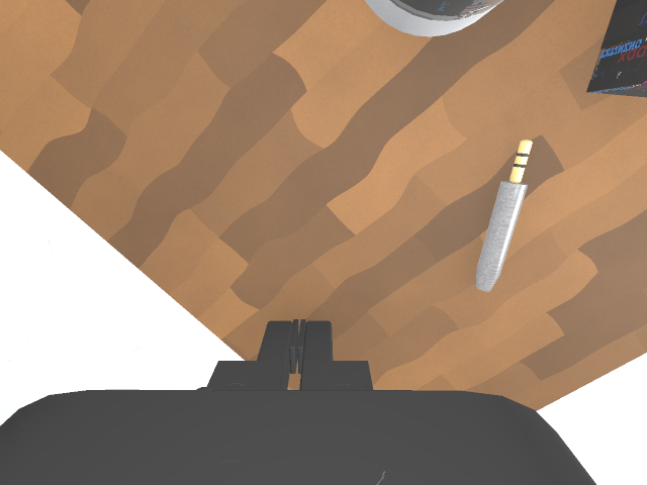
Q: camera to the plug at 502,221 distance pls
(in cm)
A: 10.8 centimeters
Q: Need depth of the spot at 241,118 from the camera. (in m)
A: 0.107 meters
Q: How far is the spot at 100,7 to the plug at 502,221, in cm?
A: 14.8 centimeters
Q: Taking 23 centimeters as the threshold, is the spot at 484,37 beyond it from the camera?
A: No
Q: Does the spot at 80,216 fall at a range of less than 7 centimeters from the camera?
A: No
